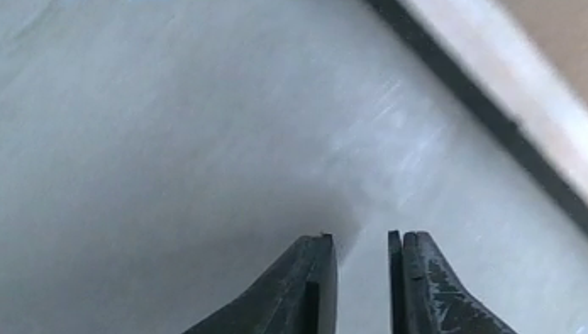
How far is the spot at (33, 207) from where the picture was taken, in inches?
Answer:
5.5 inches
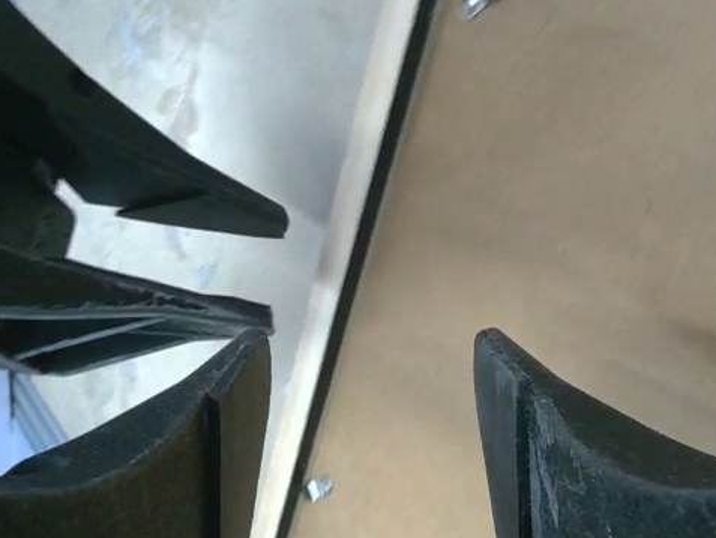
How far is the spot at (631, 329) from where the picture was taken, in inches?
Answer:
6.6 inches
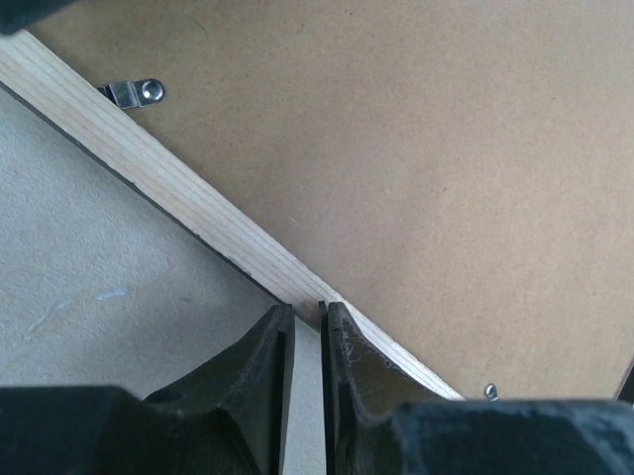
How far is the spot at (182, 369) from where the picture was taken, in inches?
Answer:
5.9 inches
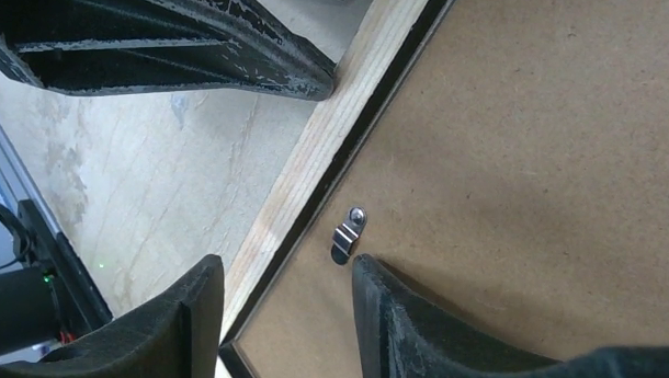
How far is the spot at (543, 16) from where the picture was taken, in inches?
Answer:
4.4 inches
